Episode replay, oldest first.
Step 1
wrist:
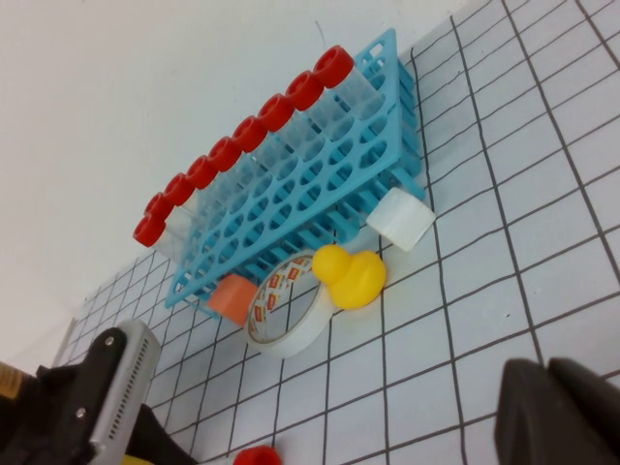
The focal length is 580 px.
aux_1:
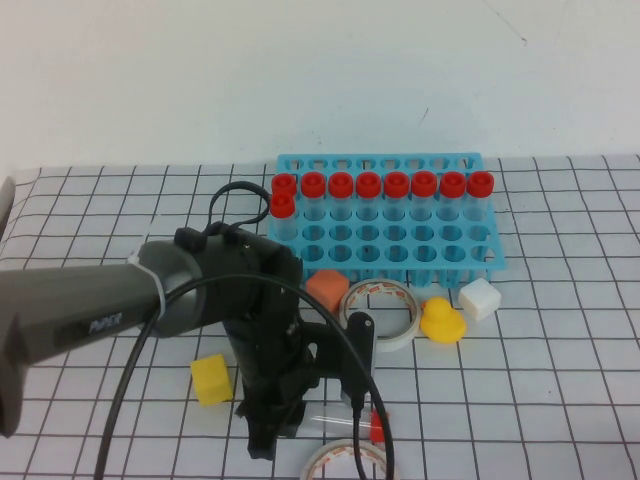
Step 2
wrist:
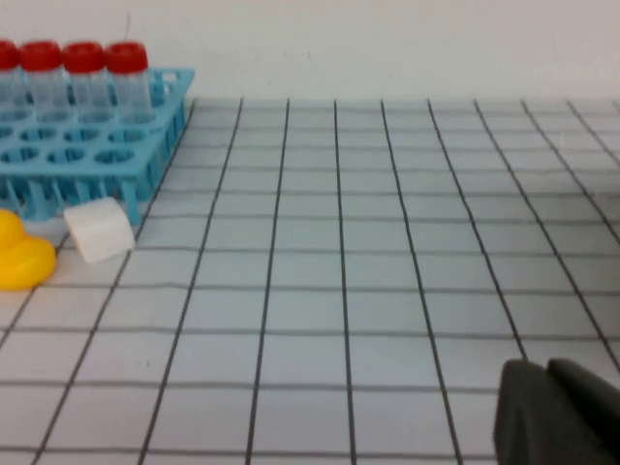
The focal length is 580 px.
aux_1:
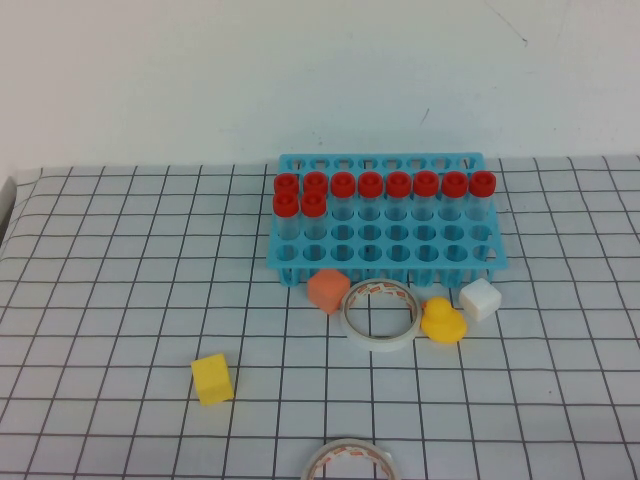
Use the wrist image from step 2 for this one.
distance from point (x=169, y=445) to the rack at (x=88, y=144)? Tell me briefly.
It's about 21.3 cm.

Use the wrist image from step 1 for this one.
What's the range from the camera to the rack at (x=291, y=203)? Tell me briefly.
Depth: 44.7 cm.

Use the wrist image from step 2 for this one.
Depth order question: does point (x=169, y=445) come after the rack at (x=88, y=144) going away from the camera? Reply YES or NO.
NO

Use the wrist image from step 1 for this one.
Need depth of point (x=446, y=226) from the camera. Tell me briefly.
It's 38.9 cm away.

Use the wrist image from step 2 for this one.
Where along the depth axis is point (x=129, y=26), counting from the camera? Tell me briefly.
Looks like 53.2 cm.

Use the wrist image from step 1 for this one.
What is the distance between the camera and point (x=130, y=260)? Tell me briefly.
Somewhere near 79.9 cm.

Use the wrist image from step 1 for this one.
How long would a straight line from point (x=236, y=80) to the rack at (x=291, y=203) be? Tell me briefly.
About 21.2 cm, straight-line.

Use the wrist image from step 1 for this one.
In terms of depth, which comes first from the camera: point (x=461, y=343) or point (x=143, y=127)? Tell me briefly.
Point (x=461, y=343), I think.

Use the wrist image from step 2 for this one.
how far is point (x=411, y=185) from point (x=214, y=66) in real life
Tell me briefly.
My estimate is 22.8 cm.

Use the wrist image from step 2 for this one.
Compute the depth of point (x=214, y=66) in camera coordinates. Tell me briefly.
Depth: 55.6 cm.

